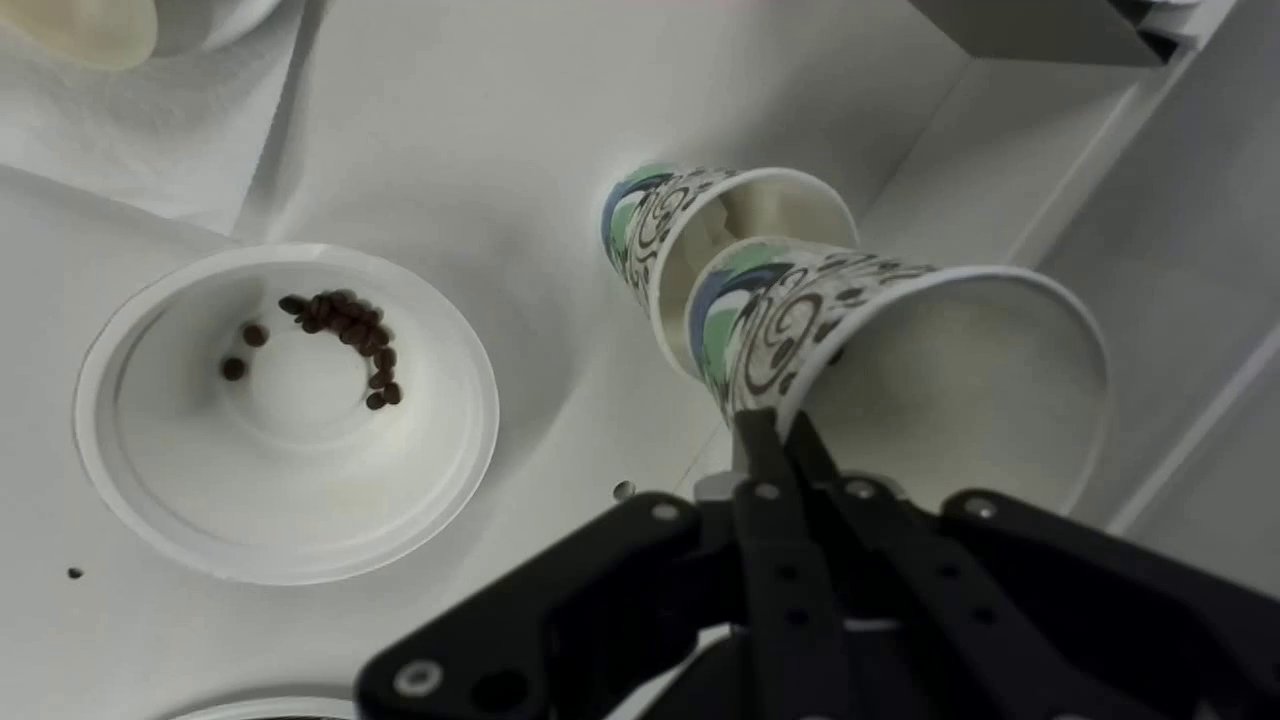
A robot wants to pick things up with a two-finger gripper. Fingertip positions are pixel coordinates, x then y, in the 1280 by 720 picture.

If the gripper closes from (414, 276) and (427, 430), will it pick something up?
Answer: No

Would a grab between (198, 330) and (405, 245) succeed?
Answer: No

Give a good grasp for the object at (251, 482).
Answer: [[352, 394], [507, 396]]

